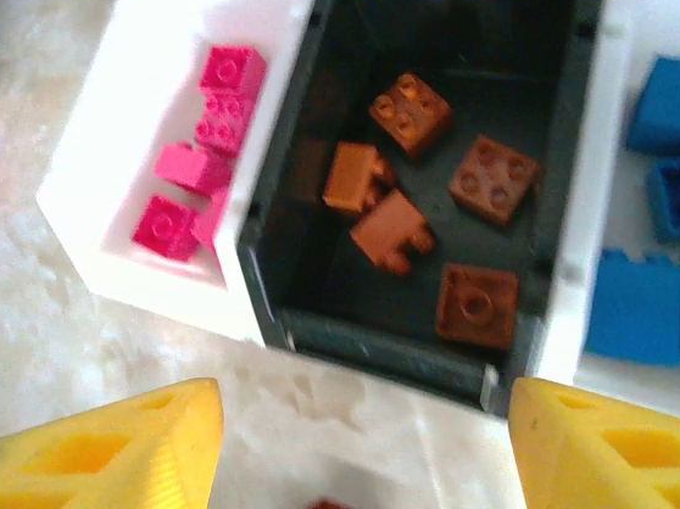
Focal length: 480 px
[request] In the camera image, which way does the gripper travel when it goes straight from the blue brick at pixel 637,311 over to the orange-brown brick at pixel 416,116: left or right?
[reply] left
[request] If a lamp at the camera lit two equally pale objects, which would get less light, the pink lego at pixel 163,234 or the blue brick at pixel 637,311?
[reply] the pink lego
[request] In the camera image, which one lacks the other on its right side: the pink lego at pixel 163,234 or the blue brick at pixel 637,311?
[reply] the blue brick
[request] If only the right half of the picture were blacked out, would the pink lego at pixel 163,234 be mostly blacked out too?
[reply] no
